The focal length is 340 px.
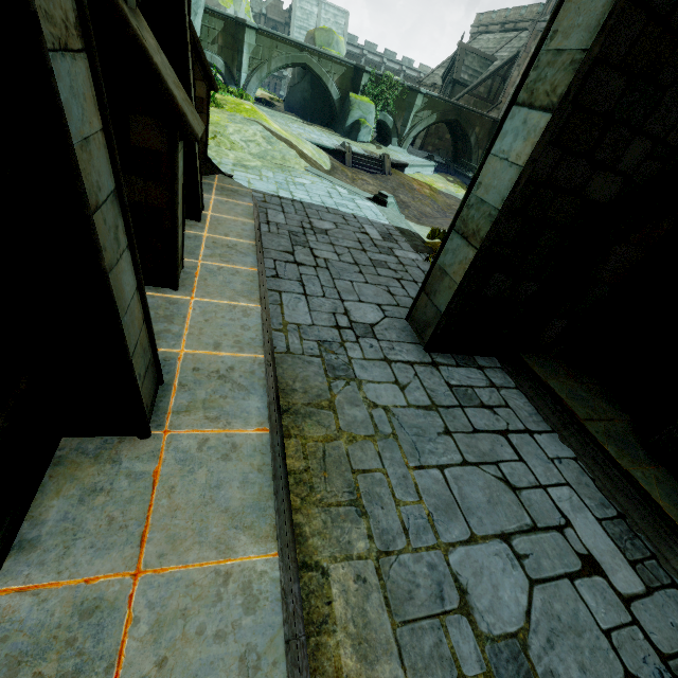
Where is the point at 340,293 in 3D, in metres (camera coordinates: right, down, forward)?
(0.03, -0.89, 6.69)

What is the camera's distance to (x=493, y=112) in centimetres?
3550

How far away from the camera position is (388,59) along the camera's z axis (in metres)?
57.6

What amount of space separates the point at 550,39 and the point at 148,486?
251 inches

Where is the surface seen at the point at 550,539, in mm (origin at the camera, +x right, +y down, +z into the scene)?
(2284, 2170, 3664)

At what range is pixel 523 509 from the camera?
3877 millimetres

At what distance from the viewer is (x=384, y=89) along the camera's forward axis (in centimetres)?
2881

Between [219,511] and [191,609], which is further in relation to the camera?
[219,511]

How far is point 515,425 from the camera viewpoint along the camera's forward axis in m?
5.01

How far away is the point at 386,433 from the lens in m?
4.19

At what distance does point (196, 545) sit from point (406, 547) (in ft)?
6.11

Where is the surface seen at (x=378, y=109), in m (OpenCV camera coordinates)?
(3.46, -19.96, 29.50)

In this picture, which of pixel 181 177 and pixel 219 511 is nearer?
pixel 219 511

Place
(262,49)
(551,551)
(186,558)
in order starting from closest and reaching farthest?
1. (186,558)
2. (551,551)
3. (262,49)

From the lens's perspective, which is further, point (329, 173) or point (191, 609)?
point (329, 173)

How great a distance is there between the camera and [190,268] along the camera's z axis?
5.33 m

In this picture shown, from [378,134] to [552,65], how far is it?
34.7 m

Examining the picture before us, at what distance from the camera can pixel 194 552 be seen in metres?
2.42

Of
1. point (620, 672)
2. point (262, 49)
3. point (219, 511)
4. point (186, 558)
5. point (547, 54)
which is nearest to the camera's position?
point (186, 558)

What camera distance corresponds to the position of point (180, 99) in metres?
3.57

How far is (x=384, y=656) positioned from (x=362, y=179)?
22.1m

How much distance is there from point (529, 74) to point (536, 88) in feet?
0.97

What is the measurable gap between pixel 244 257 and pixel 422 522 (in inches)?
196
